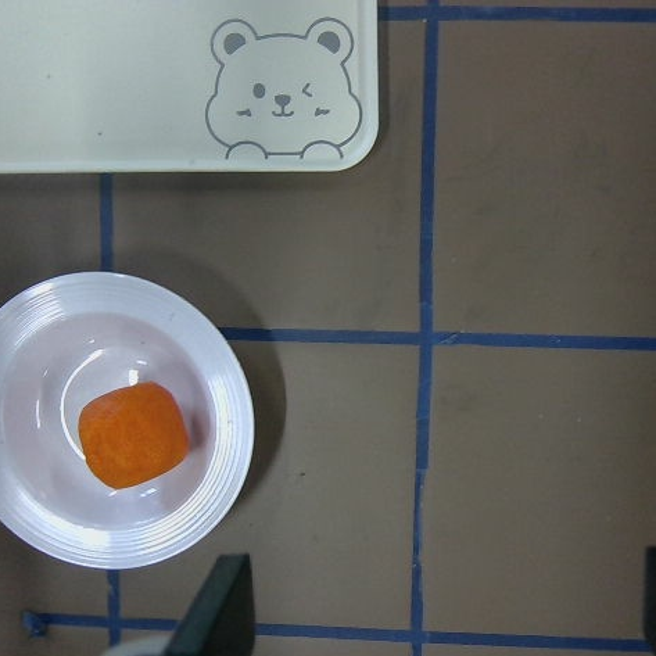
the orange near x=133, y=433 left/right of gripper:
left
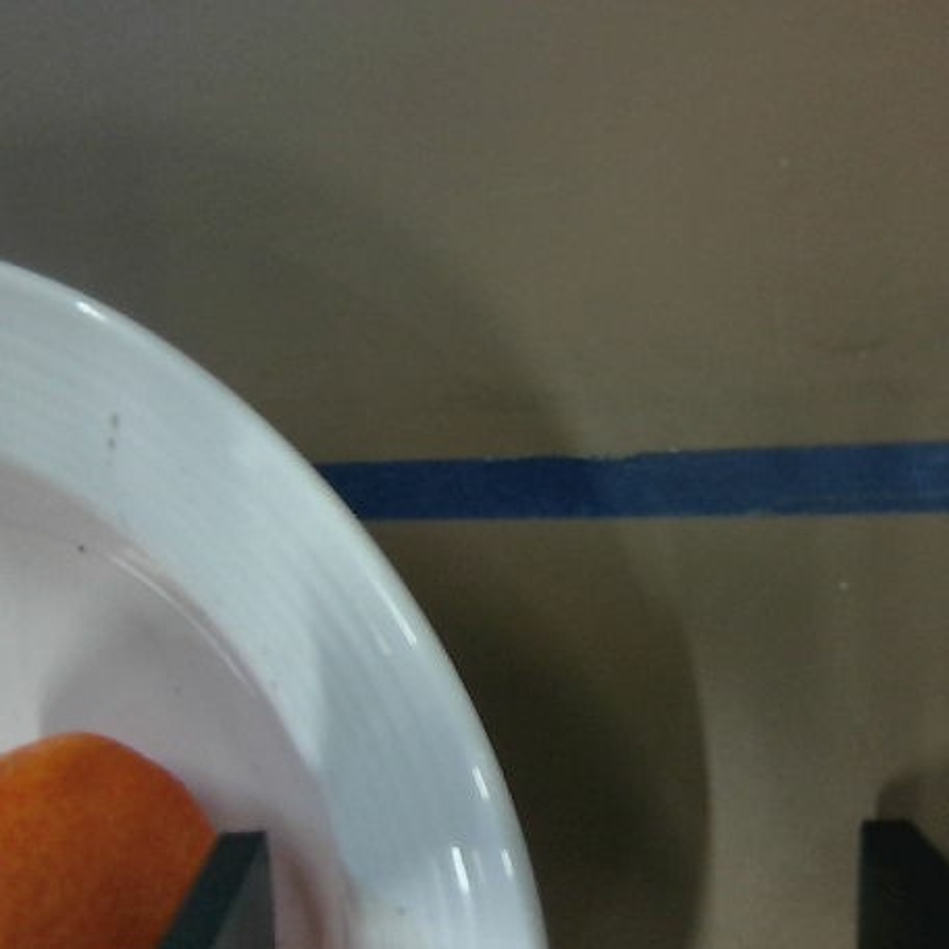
the orange near x=55, y=854 left/right of gripper:
left
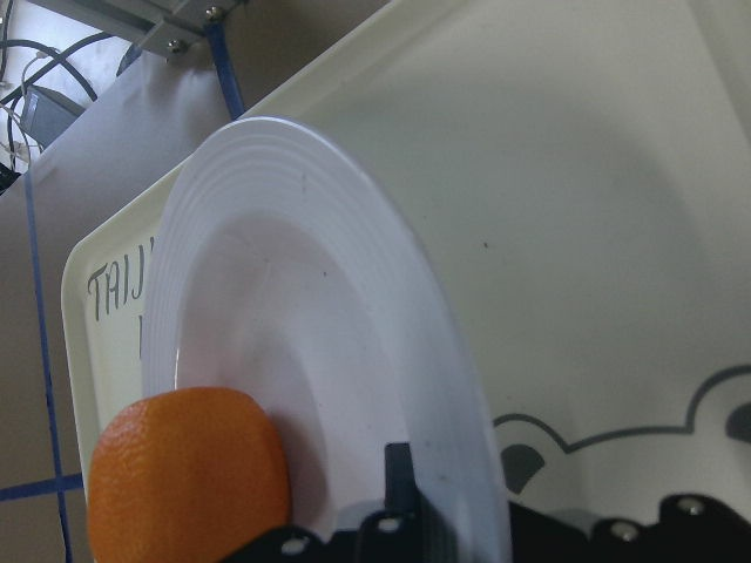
the orange near x=189, y=481 left/right of gripper:
left
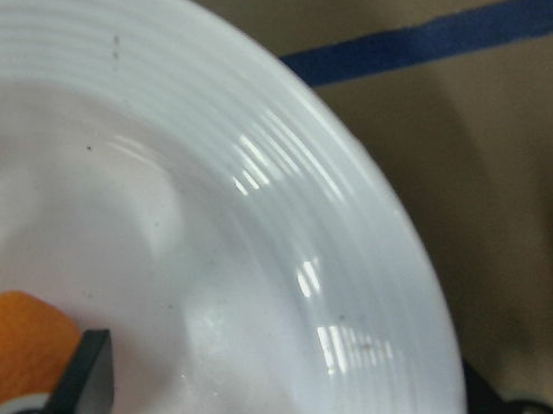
the orange near x=3, y=347 left/right of gripper:
left
